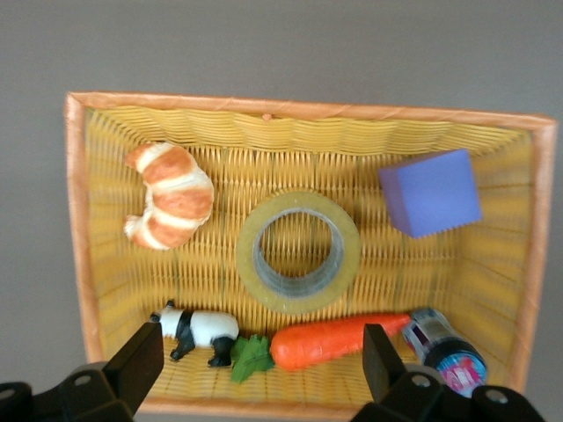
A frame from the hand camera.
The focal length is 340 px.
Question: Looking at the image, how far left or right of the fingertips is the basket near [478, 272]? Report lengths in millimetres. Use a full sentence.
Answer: Lining my fingers up with the basket near [478, 272] takes a sideways move of 202 millimetres to the right.

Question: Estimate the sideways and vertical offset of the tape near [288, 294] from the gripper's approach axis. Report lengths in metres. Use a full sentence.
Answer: The sideways and vertical offset from the gripper's axis to the tape near [288, 294] is 0.014 metres to the right and 0.025 metres down.

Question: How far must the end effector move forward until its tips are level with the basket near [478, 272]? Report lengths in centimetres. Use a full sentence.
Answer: To be level with the basket near [478, 272], the gripper must still advance 17.1 centimetres.

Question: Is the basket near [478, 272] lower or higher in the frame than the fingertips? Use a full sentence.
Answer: In the frame, the basket near [478, 272] appears higher than the fingertips.

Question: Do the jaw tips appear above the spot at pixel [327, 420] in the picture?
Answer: Yes.

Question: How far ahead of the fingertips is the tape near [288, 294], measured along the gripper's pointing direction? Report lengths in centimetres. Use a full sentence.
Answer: Along where the gripper points, the separation between its tips and the tape near [288, 294] is 15.0 centimetres.

